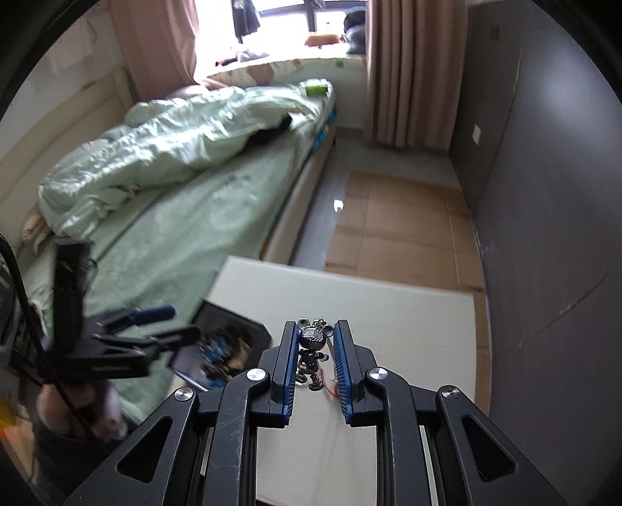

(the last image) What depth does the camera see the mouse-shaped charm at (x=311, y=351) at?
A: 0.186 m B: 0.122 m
B
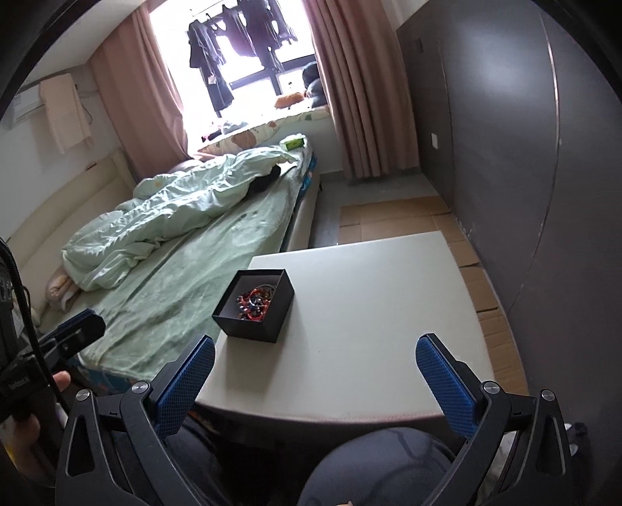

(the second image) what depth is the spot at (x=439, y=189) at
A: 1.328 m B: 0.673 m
A
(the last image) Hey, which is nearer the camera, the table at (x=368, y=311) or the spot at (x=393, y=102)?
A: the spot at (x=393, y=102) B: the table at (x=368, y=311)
B
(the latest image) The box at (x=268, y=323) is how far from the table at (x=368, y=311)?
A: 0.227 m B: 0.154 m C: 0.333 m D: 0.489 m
B
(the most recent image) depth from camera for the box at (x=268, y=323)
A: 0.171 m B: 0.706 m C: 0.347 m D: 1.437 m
C
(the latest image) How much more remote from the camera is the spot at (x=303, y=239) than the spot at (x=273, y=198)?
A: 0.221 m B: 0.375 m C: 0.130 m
A
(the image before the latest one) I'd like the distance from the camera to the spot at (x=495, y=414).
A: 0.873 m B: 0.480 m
B
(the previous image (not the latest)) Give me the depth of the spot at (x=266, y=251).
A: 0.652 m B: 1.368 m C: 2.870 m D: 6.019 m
A
